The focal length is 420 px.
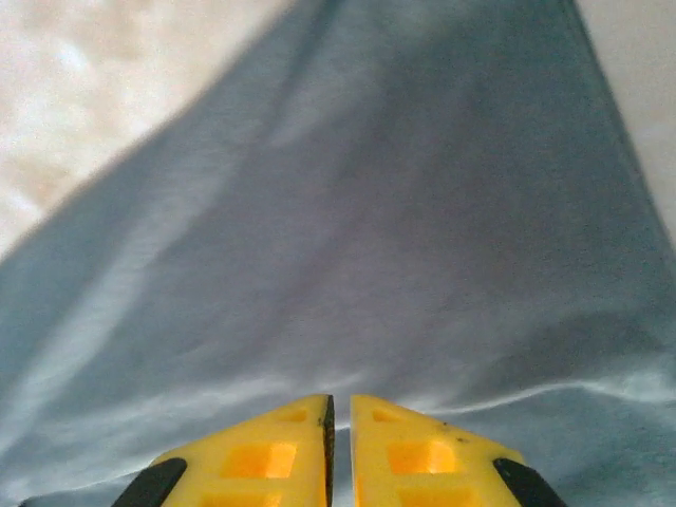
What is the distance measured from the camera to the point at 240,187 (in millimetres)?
154

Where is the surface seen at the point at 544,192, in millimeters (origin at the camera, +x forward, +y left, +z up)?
(115, -57, 18)

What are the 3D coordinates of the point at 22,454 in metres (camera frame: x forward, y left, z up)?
(0.274, 0.210, -0.131)

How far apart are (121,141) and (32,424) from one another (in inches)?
8.40

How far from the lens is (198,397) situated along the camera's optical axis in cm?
19.7

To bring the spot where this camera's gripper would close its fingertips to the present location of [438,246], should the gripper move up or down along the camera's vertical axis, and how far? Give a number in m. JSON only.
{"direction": "up", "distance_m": 0.039}

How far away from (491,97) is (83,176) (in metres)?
0.174

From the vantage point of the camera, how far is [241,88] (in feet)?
0.470

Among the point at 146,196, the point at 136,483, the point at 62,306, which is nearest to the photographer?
the point at 136,483

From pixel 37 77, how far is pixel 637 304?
244 mm

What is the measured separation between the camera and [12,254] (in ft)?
0.739

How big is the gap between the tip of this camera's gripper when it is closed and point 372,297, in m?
0.057

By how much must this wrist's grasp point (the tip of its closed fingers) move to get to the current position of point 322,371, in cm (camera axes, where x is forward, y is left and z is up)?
(6.8, 0.7, -0.9)

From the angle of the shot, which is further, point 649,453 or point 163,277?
point 163,277

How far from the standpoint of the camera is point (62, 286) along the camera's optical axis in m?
0.215

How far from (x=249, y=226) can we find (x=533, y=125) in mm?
101

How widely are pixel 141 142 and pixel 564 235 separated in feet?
0.519

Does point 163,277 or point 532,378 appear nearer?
point 532,378

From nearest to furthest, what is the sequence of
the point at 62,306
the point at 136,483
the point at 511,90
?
the point at 136,483, the point at 511,90, the point at 62,306

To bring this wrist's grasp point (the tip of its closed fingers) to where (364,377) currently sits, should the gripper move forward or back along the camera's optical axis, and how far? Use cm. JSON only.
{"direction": "forward", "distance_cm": 6.1}

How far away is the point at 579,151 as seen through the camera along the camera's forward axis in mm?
109

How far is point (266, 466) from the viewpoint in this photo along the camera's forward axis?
7.2 centimetres

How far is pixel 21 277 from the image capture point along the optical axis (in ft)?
0.746

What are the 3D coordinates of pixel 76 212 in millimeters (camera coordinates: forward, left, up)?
(195, 124, 21)

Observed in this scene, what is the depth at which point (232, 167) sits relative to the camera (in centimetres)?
15.3

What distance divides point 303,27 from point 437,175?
0.063 metres
